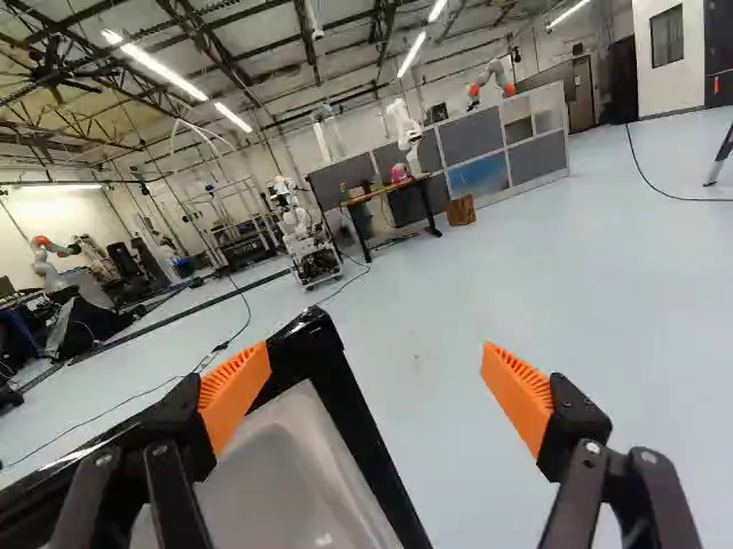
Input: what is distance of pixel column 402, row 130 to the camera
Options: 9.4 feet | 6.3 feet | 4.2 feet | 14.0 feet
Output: 9.4 feet
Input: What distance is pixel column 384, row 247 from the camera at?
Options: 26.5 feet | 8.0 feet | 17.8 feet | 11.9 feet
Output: 11.9 feet
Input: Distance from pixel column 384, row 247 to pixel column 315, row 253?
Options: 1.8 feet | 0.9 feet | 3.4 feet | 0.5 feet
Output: 3.4 feet
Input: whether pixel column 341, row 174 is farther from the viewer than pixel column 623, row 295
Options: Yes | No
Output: Yes
